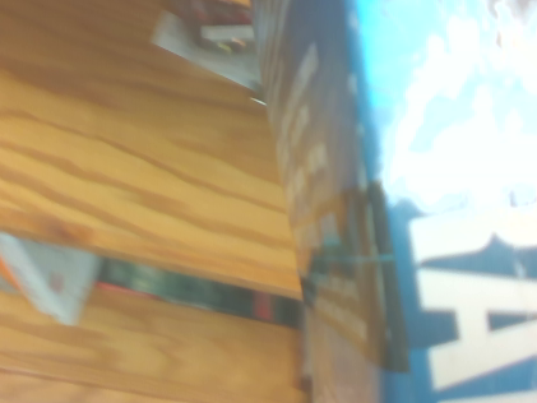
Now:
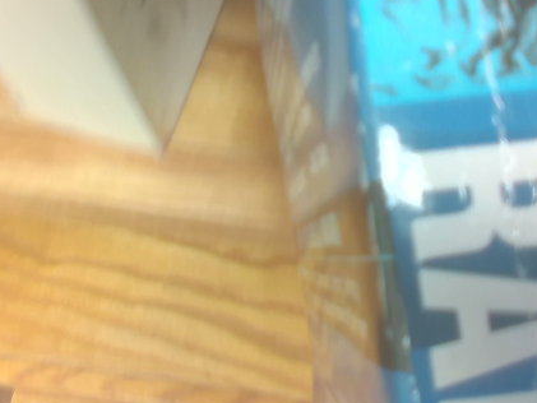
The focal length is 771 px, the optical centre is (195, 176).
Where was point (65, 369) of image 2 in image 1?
out of view
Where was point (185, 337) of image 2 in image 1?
out of view
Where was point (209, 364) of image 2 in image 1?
out of view
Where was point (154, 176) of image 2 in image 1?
out of view
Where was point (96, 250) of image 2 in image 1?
out of view
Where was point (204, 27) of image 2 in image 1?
out of view
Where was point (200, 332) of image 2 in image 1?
out of view
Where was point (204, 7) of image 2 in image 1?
out of view
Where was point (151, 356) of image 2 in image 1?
out of view
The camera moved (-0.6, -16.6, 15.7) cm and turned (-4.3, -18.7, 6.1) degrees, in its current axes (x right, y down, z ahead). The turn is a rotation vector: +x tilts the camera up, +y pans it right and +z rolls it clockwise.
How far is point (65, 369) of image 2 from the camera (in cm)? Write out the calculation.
Match in image 1: out of view, so can't triangulate
Depth ≈ 52.2 cm
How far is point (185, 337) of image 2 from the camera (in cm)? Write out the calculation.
Match in image 1: out of view, so can't triangulate
Depth ≈ 53.4 cm
